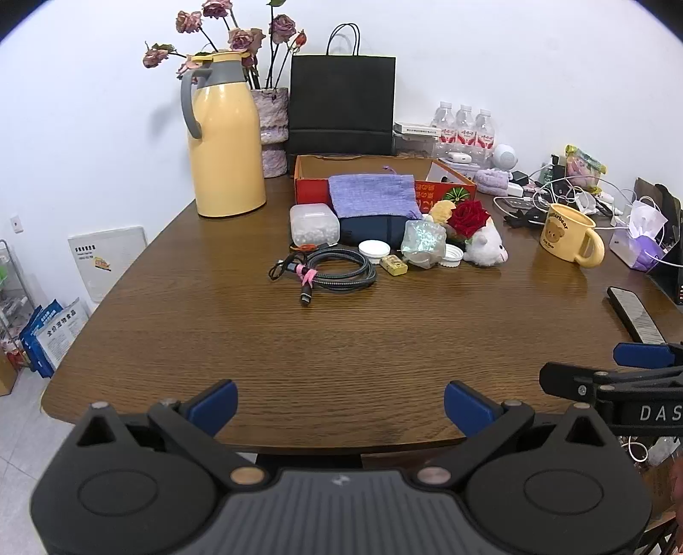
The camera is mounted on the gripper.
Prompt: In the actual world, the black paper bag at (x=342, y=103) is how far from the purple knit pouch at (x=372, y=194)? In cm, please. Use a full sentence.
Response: Between the black paper bag at (x=342, y=103) and the purple knit pouch at (x=372, y=194), the distance is 34.7 centimeters.

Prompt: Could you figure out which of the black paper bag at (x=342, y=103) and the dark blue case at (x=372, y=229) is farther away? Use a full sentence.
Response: Of the black paper bag at (x=342, y=103) and the dark blue case at (x=372, y=229), the more distant from the viewpoint is the black paper bag.

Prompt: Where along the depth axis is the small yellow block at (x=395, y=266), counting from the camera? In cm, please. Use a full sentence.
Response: The small yellow block at (x=395, y=266) appears at a camera distance of 37.9 centimeters.

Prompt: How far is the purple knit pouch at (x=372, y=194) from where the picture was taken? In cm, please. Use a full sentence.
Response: The depth of the purple knit pouch at (x=372, y=194) is 48.0 centimeters.

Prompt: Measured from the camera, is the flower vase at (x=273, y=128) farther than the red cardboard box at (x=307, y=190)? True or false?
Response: True

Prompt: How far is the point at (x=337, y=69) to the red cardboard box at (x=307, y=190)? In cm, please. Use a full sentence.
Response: The estimated distance from the red cardboard box at (x=307, y=190) to the point at (x=337, y=69) is 38.0 centimeters.

